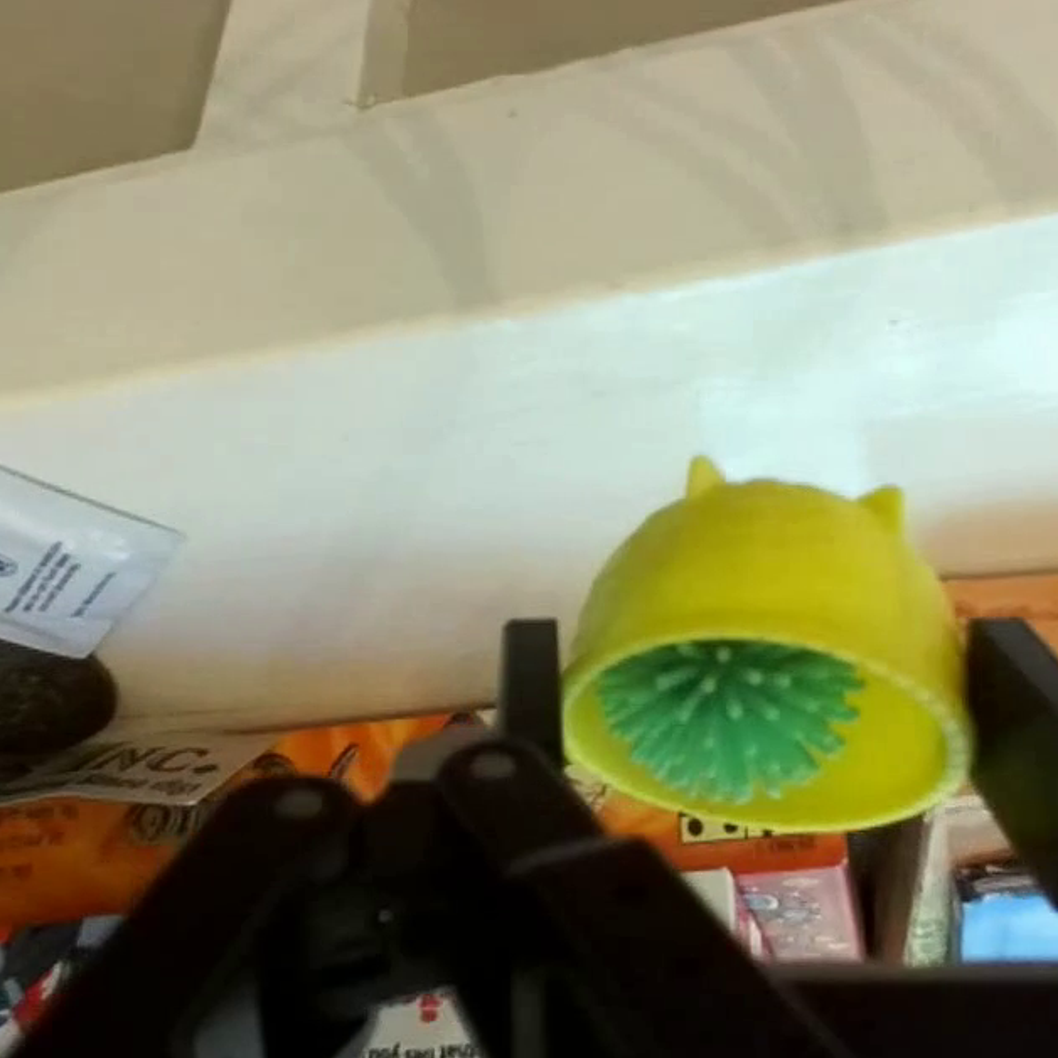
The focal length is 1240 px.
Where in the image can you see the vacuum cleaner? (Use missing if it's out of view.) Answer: missing
